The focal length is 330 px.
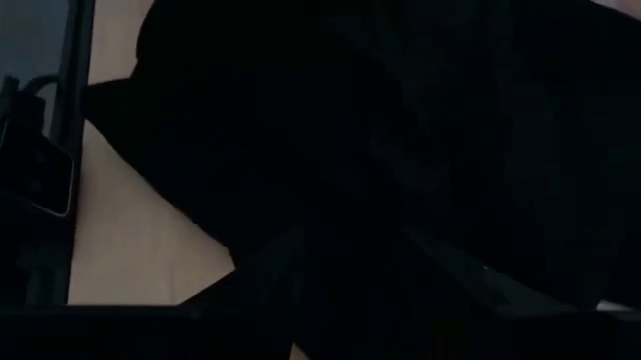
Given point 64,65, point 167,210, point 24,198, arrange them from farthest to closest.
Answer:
point 64,65
point 167,210
point 24,198

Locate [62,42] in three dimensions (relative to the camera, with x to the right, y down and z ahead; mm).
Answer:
(-201, -108, 250)

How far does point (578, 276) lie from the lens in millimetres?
159

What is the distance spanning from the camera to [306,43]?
221mm

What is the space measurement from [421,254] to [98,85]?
24.6 centimetres

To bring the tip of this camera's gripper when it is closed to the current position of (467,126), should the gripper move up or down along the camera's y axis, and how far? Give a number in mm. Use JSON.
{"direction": "up", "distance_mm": 52}

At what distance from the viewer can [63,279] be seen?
6.72 inches

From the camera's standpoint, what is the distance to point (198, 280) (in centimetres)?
17.3

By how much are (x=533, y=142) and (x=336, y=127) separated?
118mm

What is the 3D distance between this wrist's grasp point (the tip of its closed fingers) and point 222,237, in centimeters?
9.4

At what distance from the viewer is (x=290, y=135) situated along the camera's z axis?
0.619ft

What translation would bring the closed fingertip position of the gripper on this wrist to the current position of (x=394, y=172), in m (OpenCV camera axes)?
(0.030, -0.024, 0.069)

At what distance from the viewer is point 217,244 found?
183 millimetres

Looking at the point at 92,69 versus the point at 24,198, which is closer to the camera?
the point at 24,198

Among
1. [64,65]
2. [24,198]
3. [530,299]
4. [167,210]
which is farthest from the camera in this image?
[64,65]

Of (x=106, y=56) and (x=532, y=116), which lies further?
(x=106, y=56)

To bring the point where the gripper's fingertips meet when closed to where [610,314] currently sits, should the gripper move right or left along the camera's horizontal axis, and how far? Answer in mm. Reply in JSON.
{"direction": "right", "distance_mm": 22}

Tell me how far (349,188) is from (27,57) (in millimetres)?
263

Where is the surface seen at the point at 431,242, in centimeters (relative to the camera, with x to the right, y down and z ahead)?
(3.1, 1.7, 9.0)

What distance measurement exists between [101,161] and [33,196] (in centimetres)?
5.1

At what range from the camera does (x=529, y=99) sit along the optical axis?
20.9cm

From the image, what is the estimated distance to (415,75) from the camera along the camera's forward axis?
21.1 centimetres

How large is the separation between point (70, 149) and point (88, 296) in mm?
97

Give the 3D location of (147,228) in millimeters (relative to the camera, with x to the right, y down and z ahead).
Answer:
(-99, 27, 185)

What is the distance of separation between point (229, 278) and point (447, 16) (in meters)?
0.25

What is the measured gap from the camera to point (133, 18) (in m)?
0.27

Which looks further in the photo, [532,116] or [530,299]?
[532,116]
